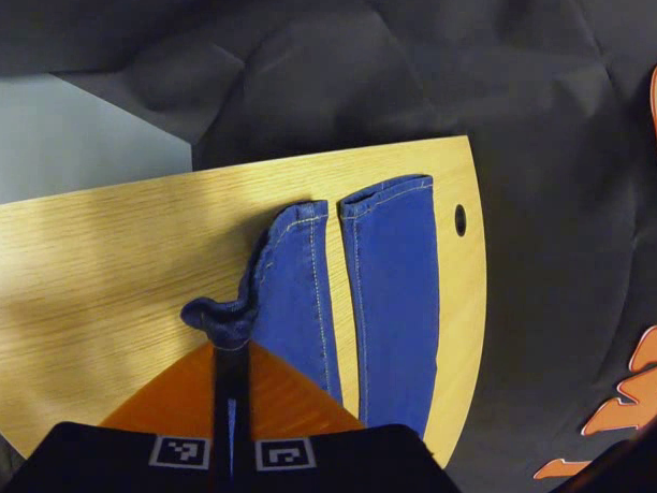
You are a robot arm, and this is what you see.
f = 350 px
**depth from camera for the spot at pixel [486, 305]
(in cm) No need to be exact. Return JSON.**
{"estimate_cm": 77}

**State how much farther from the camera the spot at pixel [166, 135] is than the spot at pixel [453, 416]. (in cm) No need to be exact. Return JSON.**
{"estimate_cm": 20}

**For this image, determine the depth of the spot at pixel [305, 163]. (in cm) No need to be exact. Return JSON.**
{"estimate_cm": 30}

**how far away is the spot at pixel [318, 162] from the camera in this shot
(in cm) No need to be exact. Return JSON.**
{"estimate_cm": 31}

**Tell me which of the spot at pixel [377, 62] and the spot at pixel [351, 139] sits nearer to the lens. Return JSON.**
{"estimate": "spot at pixel [377, 62]"}

